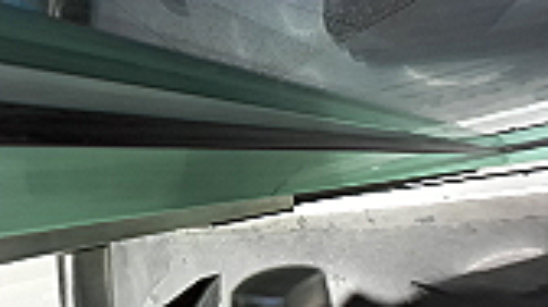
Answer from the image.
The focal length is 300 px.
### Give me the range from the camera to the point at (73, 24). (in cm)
10.3 cm

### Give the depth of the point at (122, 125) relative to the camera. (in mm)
114 mm

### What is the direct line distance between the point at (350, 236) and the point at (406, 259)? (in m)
0.214 m

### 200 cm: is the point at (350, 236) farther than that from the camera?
nope

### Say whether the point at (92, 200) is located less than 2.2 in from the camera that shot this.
nope

